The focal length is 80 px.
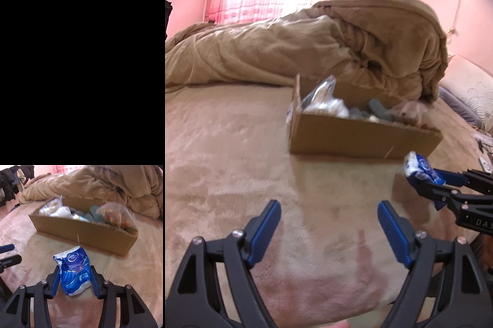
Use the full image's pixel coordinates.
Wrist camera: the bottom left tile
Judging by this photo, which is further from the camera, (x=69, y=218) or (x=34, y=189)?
(x=34, y=189)

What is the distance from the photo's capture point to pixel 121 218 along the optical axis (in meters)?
0.13

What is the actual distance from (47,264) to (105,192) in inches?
14.57

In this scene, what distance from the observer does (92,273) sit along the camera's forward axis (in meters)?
0.10

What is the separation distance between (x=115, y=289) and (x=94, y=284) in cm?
2.8

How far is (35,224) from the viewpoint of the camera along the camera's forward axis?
0.18 metres

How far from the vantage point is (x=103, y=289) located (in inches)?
2.77

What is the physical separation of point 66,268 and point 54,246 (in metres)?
0.09

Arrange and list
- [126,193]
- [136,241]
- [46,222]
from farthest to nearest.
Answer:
[126,193] → [136,241] → [46,222]

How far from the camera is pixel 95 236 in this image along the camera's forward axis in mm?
138

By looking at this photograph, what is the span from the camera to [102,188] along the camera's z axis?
0.916 ft

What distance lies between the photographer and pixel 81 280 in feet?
0.34

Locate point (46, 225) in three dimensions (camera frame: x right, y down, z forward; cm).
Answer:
(-8.3, -5.1, 16.5)

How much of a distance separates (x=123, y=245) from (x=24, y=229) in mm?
306

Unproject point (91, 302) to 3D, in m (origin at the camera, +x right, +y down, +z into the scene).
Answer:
(0.019, 0.093, 0.104)

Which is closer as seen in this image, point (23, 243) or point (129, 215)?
point (129, 215)

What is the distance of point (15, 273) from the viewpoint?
0.13 meters

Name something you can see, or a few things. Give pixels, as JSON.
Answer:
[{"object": "bed", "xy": [139, 278]}]
